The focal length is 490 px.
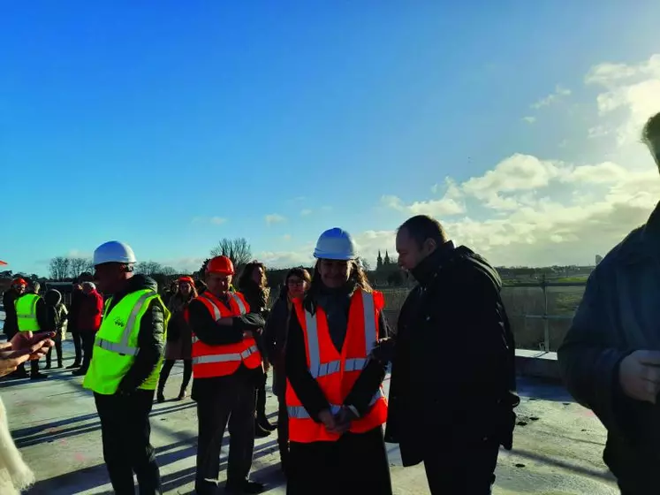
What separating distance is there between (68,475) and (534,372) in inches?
258

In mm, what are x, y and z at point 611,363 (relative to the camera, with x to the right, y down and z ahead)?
(816, 336, 1425)

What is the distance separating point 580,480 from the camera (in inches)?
163

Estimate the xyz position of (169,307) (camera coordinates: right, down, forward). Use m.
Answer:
(-3.56, 1.32, 10.88)

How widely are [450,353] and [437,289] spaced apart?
32cm

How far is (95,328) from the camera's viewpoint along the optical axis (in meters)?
10.8

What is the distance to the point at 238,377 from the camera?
421cm

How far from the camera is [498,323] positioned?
7.94 feet

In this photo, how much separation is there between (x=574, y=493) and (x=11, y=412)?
7.64 m

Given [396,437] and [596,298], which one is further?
[396,437]

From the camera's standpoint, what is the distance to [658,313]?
1421mm

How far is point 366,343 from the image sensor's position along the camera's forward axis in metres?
3.04

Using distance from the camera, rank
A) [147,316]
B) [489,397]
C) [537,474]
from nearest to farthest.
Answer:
[489,397] → [147,316] → [537,474]

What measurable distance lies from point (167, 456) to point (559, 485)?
382 centimetres

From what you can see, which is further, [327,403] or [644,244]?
[327,403]

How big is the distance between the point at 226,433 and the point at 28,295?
670 cm

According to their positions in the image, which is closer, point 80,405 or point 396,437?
point 396,437

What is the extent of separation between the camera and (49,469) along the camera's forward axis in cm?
500

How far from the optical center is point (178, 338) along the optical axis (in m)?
7.48

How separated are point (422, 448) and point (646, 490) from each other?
1.22 metres

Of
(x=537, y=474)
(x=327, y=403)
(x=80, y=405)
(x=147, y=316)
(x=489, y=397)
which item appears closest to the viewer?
(x=489, y=397)

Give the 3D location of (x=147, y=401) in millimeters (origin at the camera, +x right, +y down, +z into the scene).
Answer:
(-1353, 1141, 3641)

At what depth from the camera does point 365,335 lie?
3.04 meters
